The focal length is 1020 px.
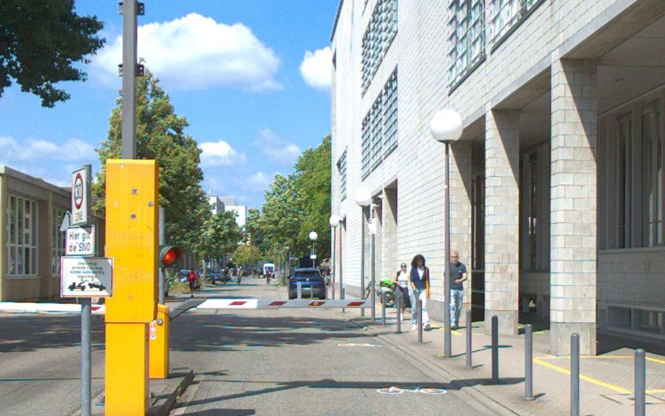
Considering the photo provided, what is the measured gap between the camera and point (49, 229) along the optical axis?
44979 millimetres

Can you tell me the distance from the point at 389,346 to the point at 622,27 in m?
8.02

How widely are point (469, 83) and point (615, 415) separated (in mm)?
15916

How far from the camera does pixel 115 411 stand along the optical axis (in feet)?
29.8

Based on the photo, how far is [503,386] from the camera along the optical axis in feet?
42.1

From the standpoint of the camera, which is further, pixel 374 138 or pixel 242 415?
pixel 374 138

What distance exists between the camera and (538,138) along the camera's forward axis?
28318 millimetres

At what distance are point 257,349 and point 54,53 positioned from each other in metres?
8.80

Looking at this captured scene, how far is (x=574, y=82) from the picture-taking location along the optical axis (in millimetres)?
17203

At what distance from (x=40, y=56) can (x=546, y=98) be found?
37.0ft

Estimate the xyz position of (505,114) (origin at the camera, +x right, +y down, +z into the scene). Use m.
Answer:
(3.80, -1.95, 22.56)

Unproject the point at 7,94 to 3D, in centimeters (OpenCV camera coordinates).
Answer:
(-822, -271, 2605)

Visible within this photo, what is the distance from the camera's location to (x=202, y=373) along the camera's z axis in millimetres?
14255

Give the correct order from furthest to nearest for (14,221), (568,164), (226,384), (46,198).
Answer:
1. (46,198)
2. (14,221)
3. (568,164)
4. (226,384)

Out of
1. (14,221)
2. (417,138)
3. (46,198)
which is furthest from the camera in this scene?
(46,198)

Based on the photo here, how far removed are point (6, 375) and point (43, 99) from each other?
12.5 meters

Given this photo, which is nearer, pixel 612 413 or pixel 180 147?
pixel 612 413

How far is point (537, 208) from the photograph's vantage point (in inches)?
1121

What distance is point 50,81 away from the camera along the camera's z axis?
2559 cm

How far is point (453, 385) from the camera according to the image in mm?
13318

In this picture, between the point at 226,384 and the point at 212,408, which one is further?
the point at 226,384

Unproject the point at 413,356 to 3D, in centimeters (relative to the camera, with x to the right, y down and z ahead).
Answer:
(142, 248, 1780)

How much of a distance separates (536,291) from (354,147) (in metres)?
31.8
